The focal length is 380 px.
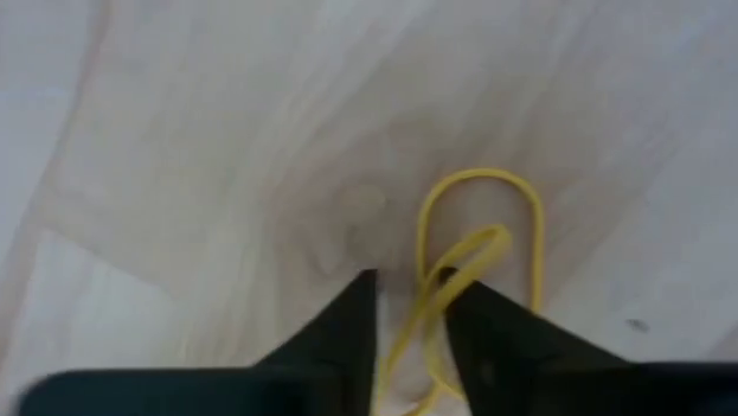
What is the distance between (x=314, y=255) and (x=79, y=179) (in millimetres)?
71

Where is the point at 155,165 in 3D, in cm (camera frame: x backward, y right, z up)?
(-10.7, -5.9, 1.2)

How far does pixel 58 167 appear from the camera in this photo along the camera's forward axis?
110 mm

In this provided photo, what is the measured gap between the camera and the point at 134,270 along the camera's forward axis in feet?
0.388

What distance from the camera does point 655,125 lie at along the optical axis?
91mm

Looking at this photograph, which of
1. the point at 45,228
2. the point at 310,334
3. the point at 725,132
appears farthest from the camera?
the point at 45,228

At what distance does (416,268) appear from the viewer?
106 mm

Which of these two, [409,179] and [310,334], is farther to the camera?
[409,179]

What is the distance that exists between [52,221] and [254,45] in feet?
0.274

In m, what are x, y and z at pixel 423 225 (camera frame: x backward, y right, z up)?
(-0.102, 0.015, -0.005)

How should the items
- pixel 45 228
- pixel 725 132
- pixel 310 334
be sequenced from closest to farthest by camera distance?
pixel 310 334
pixel 725 132
pixel 45 228

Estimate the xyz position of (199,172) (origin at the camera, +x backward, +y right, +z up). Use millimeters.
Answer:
(-106, -47, 10)

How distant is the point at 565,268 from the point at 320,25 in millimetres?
90

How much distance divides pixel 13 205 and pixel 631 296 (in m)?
0.183

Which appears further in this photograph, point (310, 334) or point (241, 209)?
point (241, 209)

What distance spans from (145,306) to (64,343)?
37mm

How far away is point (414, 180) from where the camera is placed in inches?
3.99

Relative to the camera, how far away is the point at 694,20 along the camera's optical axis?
0.084 meters

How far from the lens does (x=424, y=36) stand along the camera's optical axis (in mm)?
91

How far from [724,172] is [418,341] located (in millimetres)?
89

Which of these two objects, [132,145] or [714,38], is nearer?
[714,38]

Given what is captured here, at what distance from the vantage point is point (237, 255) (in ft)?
0.371

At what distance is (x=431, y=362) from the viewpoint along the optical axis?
0.109 m
